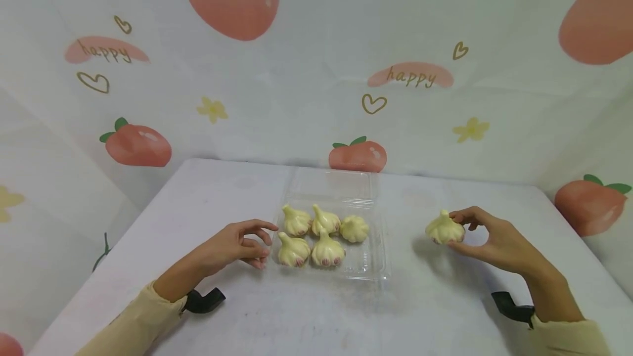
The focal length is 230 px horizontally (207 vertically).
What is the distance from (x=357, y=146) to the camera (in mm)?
598

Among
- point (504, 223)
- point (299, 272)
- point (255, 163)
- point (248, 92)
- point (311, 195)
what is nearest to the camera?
point (504, 223)

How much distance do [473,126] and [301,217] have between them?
44.3cm

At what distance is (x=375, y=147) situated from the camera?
59.3cm

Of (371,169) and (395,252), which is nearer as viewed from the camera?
(395,252)

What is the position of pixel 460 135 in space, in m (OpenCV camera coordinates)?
(0.327, -0.111, 0.537)

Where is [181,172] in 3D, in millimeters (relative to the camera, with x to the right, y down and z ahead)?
(-379, -17, 630)

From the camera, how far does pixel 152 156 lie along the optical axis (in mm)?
645

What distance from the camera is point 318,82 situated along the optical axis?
0.469 m

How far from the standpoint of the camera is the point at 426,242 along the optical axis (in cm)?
49.4

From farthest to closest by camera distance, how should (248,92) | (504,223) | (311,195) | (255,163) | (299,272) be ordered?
(255,163) > (311,195) > (248,92) > (299,272) > (504,223)

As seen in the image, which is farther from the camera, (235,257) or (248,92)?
(248,92)

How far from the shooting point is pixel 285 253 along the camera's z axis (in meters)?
0.419

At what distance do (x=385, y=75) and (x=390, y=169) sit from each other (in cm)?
27.4

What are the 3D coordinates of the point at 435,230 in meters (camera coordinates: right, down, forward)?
(0.209, 0.106, 0.417)

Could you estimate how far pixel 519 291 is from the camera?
419 millimetres

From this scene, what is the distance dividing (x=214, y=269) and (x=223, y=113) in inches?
15.28

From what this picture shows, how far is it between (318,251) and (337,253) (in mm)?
34

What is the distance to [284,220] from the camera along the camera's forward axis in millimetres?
479

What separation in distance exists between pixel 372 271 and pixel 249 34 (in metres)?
0.551

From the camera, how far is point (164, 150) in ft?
2.129

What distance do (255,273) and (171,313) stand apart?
0.478ft

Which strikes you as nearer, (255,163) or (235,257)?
(235,257)
